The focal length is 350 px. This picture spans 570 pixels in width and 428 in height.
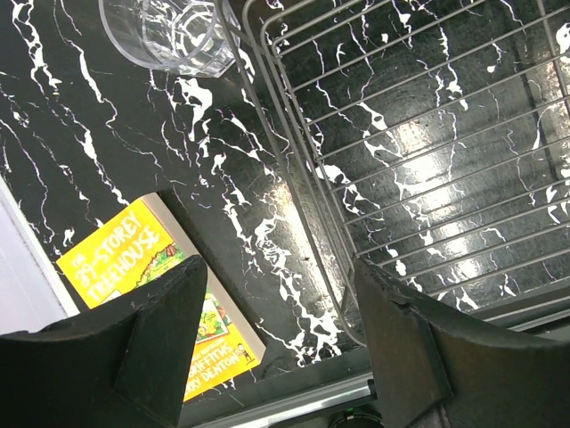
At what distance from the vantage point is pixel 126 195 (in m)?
0.353

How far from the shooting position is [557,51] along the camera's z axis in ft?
0.898

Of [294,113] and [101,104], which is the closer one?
[294,113]

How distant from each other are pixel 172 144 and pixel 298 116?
126mm

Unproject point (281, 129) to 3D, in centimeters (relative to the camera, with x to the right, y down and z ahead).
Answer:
(-0.4, -8.0, 31.8)

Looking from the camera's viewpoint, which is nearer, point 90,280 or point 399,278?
point 399,278

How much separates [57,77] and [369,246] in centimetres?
34.6

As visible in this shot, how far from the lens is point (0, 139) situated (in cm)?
36.1

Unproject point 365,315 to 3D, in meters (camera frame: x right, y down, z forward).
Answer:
(0.030, 0.037, 0.130)

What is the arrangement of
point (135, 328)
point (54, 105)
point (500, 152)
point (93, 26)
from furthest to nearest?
point (54, 105) > point (93, 26) > point (500, 152) > point (135, 328)

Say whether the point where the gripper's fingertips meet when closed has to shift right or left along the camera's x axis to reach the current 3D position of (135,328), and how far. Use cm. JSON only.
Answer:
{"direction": "left", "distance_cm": 3.2}

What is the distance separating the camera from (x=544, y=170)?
11.50 inches

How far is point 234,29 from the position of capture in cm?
27.6

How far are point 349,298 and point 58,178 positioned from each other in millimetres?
325

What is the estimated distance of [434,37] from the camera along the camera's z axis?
0.932 feet

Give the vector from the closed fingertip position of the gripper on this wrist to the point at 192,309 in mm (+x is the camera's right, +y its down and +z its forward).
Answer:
(-32, 14, -24)

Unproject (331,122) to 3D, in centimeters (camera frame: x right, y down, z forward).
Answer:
(4.1, -8.4, 31.0)

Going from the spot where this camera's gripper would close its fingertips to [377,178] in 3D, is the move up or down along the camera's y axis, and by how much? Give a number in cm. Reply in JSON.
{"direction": "up", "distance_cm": 5.4}

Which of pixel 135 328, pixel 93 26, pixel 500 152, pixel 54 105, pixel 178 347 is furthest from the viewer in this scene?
pixel 54 105

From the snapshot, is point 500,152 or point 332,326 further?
point 332,326

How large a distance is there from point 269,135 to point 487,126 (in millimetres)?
188

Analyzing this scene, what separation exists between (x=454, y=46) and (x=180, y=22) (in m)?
0.237

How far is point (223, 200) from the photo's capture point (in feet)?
1.113

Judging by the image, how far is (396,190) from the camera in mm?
314

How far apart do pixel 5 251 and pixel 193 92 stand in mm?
302

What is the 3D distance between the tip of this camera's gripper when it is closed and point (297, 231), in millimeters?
186

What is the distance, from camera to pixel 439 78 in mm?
290
